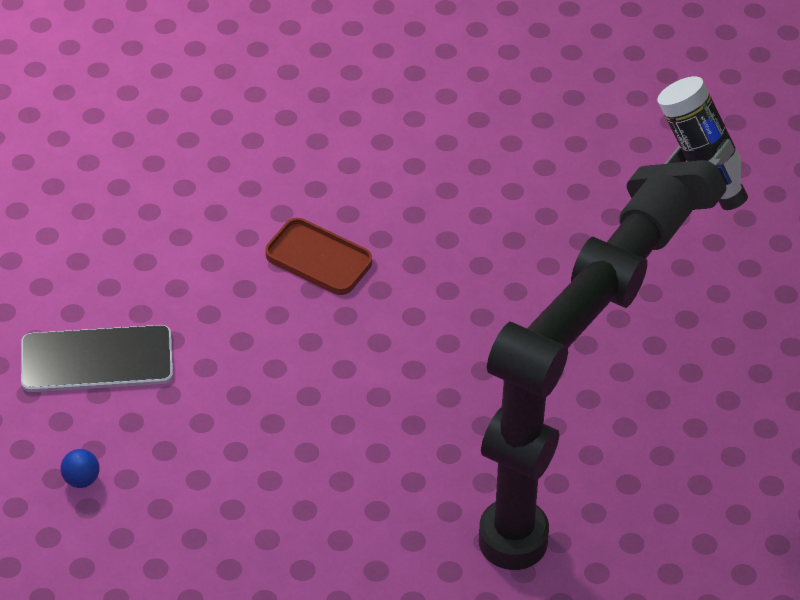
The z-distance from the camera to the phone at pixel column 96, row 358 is 2.9 m.
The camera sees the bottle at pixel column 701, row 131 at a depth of 2.8 m.
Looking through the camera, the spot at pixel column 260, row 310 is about 3.0 m away.
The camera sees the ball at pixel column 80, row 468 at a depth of 2.8 m.
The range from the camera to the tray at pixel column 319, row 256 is 3.0 m.
